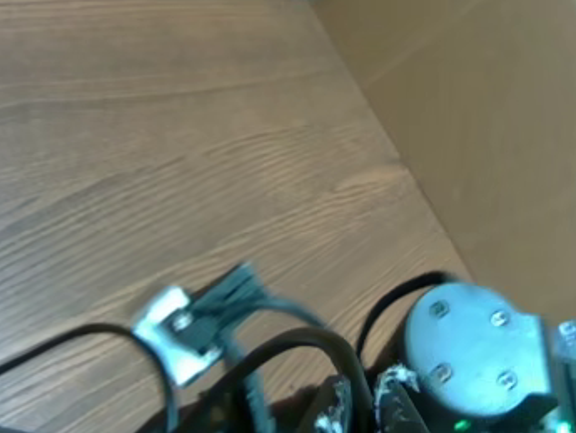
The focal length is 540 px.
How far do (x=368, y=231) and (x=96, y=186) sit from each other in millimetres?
445

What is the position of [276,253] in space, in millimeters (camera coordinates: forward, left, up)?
(750, 13, -50)

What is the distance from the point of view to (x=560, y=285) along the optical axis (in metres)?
0.970

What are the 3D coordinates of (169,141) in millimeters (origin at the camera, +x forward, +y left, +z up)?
(716, 146, 95)

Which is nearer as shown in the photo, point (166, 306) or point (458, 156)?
point (166, 306)

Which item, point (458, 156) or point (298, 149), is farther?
point (458, 156)

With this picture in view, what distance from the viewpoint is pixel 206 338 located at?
0.766 ft

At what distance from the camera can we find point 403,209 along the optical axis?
3.292 feet

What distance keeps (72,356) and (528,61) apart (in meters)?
0.810

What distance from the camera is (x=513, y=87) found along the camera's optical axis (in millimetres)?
915

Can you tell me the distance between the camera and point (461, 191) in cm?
103.0

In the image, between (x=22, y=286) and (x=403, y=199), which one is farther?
(x=403, y=199)

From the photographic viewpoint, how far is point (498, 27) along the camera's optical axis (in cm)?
90.1

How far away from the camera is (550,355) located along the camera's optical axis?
206 millimetres

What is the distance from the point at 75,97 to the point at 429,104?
2.076 feet

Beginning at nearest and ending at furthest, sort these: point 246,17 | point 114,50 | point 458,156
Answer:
point 114,50 < point 246,17 < point 458,156

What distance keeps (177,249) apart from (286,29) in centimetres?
53.3

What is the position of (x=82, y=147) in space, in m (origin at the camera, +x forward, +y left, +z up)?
(0.631, 0.220, 0.075)

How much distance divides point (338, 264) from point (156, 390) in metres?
0.344

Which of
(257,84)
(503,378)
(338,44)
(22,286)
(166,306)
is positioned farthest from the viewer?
(338,44)

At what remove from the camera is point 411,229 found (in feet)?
3.272

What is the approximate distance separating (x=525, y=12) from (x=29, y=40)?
734 mm

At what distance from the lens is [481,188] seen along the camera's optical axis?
3.294ft
